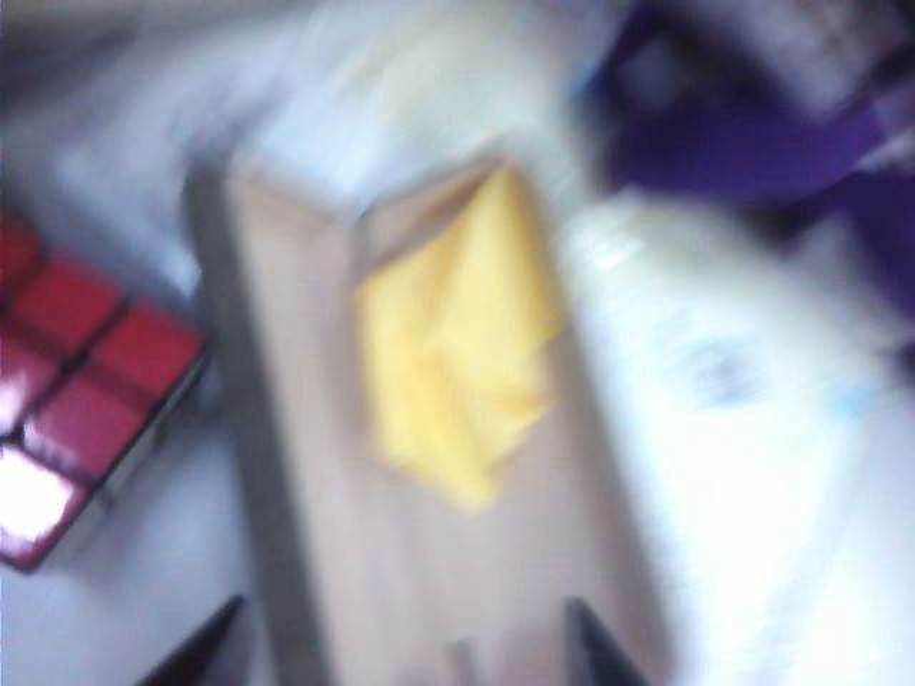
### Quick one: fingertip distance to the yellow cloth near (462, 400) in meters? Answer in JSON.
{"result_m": 0.100}

